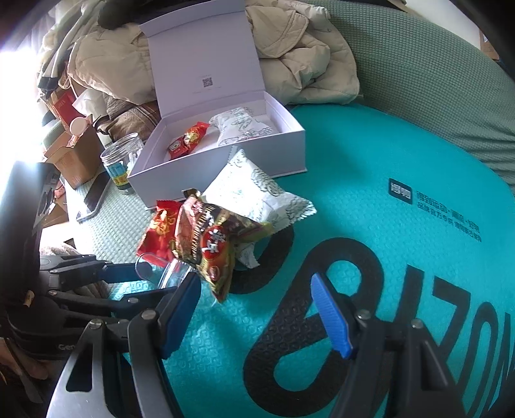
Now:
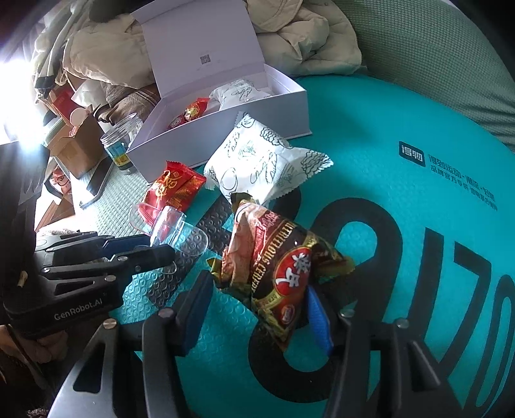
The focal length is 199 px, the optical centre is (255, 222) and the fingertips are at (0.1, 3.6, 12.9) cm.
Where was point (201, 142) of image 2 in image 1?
[196, 174]
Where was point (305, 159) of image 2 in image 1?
[289, 206]
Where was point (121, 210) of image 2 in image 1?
[119, 231]
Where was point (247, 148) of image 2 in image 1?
[237, 190]
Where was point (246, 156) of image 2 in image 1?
[236, 198]
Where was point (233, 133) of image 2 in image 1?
[226, 170]
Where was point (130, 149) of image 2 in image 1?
[130, 175]
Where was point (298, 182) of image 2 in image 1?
[282, 226]
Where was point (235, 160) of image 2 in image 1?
[225, 200]
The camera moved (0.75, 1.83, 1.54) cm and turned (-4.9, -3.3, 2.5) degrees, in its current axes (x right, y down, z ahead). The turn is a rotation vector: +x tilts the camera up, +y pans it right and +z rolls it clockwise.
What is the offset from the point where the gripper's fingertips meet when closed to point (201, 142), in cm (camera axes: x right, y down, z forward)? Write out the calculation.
In image 1: (196, 174)
Lens distortion: too large to triangulate
Depth by eye ≈ 20.7 cm
Right of the camera ≈ -6.1 cm
Down from the camera ≈ -9.1 cm
Offset = (right, down, depth) − fingertips = (-6.1, -9.1, 20.7) − (0.1, 3.6, 12.9) = (-6.2, -12.7, 7.8) cm
Between the fingers? no
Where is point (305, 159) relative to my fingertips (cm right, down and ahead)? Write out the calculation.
In image 1: (289, 206)
Lens distortion: too large to triangulate
Depth by eye ≈ 14.5 cm
Right of the camera ≈ 3.9 cm
Down from the camera ≈ -4.9 cm
Offset = (right, down, depth) − fingertips = (3.9, -4.9, 14.5) − (0.1, 3.6, 12.9) = (3.8, -8.5, 1.6) cm
Between the fingers? no
